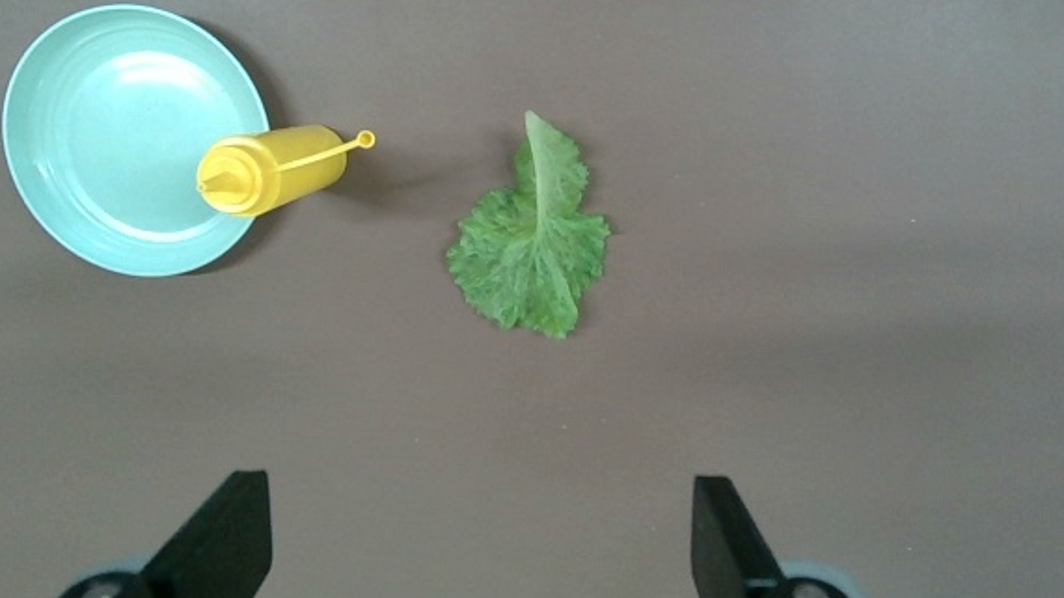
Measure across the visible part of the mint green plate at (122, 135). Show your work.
Actual size: about 19.8 cm
Opposite edges: (109, 268), (154, 7)
Size in pixels = sqrt((154 - 109)^2 + (268 - 7)^2) = 265 px
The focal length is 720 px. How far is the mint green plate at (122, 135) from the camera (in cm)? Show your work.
Depth = focal length * actual size / size in pixels = 720 * 19.8 / 265 = 53.8 cm
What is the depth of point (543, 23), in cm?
52.8
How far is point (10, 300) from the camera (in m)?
0.58
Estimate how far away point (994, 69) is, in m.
0.53
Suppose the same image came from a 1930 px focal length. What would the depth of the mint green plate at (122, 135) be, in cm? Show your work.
Depth = focal length * actual size / size in pixels = 1930 * 19.8 / 265 = 144.2 cm
